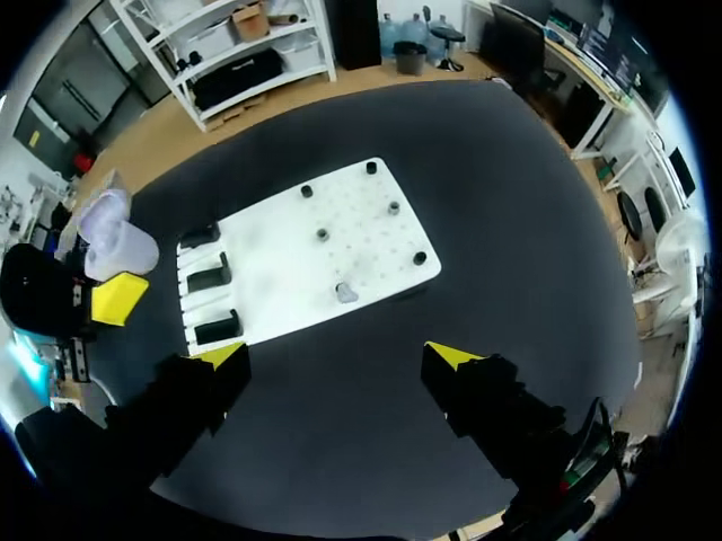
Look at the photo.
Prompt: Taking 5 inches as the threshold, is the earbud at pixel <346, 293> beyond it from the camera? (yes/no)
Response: yes

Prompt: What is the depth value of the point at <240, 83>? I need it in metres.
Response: 1.310 metres

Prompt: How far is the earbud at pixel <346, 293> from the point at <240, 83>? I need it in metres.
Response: 1.961 metres

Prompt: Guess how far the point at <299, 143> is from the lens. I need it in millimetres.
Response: 305 millimetres

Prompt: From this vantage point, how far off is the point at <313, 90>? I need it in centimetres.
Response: 147.0 centimetres

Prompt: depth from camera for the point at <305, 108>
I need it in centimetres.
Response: 33.3 centimetres

